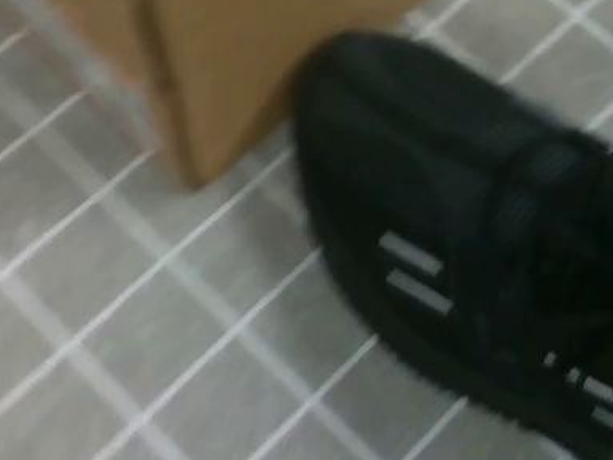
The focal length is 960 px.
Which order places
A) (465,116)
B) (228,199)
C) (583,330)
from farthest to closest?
(228,199)
(465,116)
(583,330)

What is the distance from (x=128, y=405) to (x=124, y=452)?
0.017 meters

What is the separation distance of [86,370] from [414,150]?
0.143 meters

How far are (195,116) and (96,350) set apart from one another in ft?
0.313

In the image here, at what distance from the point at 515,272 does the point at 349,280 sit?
0.068m

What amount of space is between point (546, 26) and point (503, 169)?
12.3 centimetres

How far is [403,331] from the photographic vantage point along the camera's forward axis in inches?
13.00

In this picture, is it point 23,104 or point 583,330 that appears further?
point 23,104

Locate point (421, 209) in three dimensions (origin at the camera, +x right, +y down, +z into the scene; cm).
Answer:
(3.8, -0.7, 31.5)

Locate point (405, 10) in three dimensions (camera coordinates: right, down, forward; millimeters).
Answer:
(41, -90, 403)

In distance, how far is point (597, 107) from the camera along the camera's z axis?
0.388 m

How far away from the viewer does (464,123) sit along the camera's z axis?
32.2 cm

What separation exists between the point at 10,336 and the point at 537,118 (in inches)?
8.05

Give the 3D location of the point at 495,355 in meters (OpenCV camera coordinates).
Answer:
(0.061, 0.040, 0.305)

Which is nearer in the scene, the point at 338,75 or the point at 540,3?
the point at 338,75

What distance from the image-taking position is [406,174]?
1.052ft

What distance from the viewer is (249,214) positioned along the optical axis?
0.374m

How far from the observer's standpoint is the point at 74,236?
0.373 m

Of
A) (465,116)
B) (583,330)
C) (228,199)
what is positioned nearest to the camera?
(583,330)

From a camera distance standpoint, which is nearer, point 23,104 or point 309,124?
point 309,124

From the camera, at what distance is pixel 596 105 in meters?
0.388

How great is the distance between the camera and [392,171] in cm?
32.3

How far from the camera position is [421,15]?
40.8 cm
